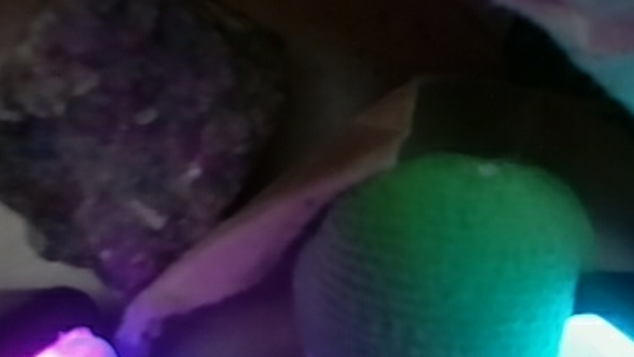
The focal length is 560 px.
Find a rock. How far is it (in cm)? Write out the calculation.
Position in the image: (128, 113)
Opposite edges: (8, 57), (243, 184)
Apparent size = √((243 - 8)² + (184 - 57)²) = 267 px
Real size ≈ 2.4 cm
Depth = focal length · real size / apparent size = 560 · 2.4 / 267 = 5.0 cm
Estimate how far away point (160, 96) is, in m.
0.051
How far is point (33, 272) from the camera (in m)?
0.068
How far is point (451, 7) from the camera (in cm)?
8.0
